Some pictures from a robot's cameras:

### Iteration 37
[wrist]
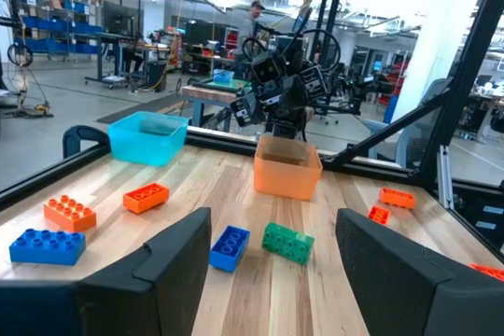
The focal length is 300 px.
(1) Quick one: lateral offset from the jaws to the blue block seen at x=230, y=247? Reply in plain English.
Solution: Roughly 3.7 cm left for the blue block seen at x=230, y=247.
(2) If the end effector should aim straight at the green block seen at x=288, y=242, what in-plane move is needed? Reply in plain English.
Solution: Needs 3.6 cm right and 16.4 cm down to point at the green block seen at x=288, y=242.

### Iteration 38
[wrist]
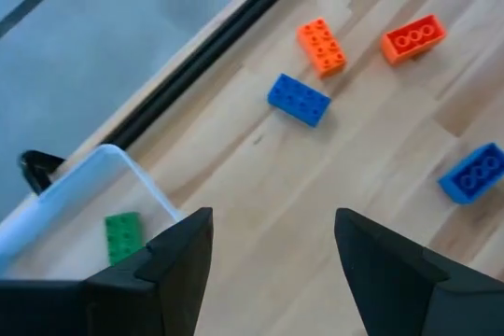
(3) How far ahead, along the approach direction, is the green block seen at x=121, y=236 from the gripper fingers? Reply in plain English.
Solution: Roughly 17.6 cm ahead of the tips.

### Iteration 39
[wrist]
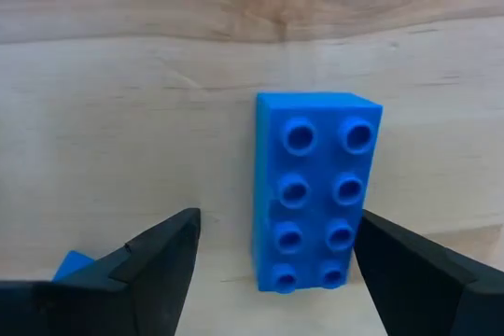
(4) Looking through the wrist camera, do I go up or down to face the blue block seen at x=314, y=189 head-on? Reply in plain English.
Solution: Direction: up.
